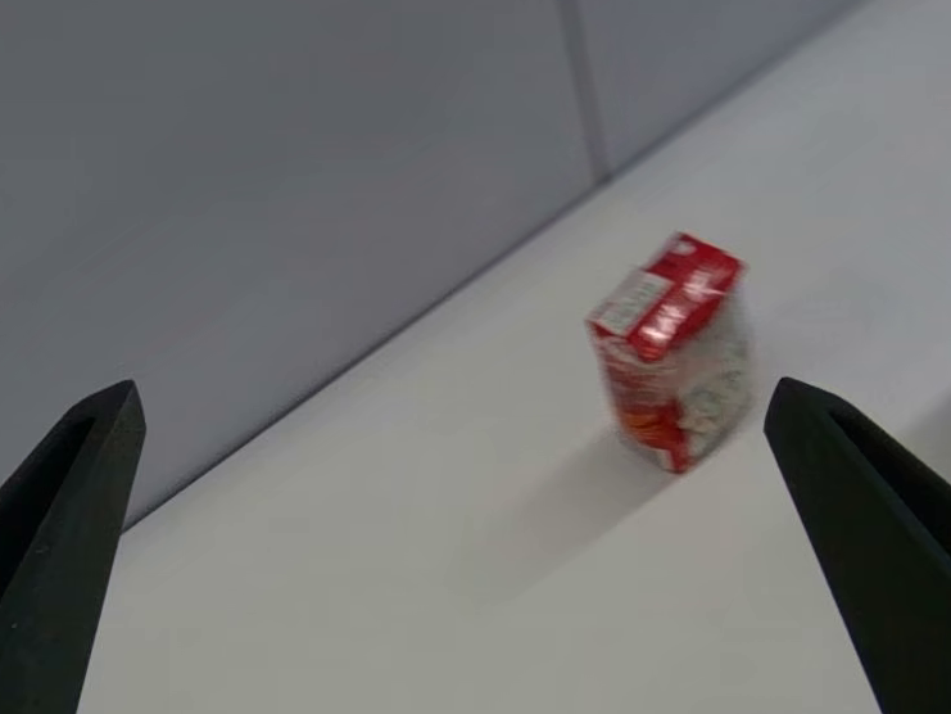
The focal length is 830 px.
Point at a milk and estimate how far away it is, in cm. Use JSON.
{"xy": [674, 351], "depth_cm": 27.8}
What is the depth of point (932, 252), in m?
0.354
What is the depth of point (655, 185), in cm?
42.4
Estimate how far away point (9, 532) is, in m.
0.091
